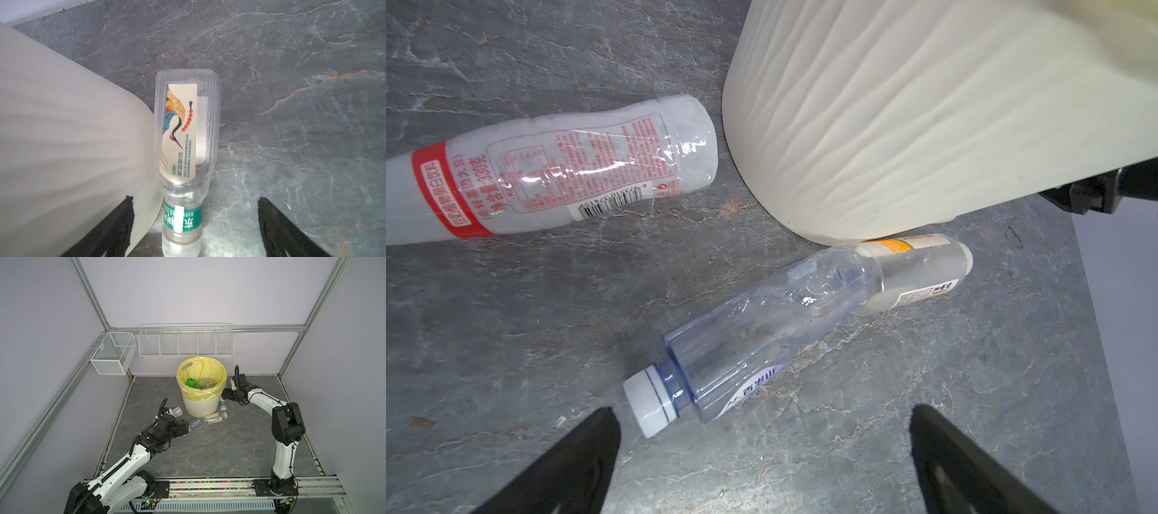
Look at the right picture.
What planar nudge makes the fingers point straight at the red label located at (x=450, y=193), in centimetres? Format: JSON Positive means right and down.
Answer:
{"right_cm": -14.1, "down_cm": -5.2}
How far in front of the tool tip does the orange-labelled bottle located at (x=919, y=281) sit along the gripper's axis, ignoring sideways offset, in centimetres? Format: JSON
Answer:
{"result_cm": 15.1}
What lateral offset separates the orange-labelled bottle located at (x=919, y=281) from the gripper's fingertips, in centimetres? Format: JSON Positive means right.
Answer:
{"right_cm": 13.8}
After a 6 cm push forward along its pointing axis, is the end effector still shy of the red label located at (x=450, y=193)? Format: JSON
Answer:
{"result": true}
